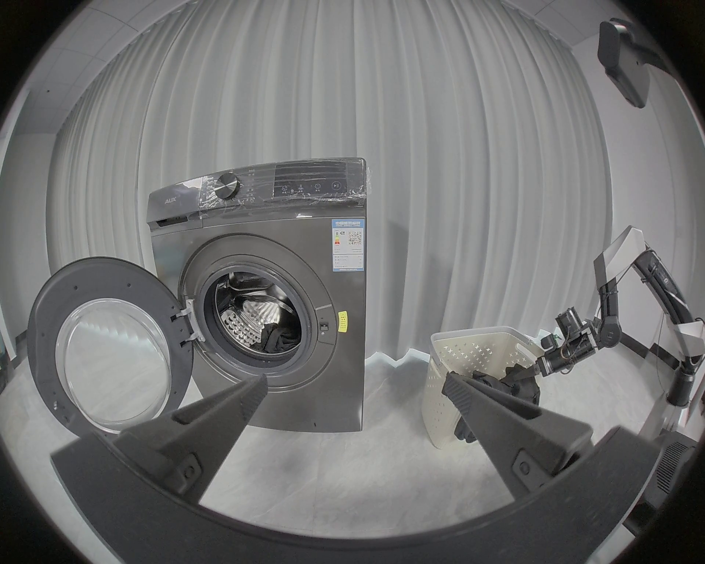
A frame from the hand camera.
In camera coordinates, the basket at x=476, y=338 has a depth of sixty-two centimetres.
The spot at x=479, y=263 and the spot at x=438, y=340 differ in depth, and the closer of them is the spot at x=438, y=340.
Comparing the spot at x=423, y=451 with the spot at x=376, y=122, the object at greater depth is the spot at x=376, y=122.
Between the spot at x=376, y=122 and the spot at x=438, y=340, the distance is ninety-five centimetres.
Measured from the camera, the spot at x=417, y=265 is eighty-eight centimetres away.
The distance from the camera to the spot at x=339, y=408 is fifty-four centimetres.
